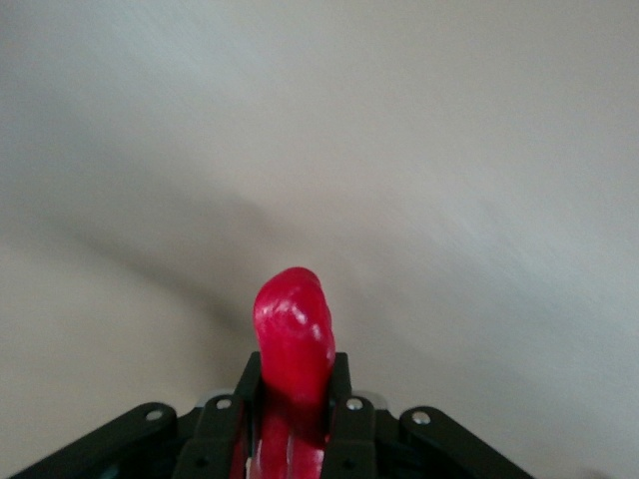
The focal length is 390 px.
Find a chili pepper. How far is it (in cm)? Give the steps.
Position in the image: (292, 314)
Edge pixels: (261, 372), (329, 374)
Span in the image = √((329 − 261)² + (374 − 372)²) = 68 px
Real span ≈ 2.3 cm
Distance from the camera = focal length × real span / span in the image = 390 × 2.3 / 68 = 13.2 cm
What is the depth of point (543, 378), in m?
0.237
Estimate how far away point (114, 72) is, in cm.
19.2
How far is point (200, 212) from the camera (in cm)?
20.9
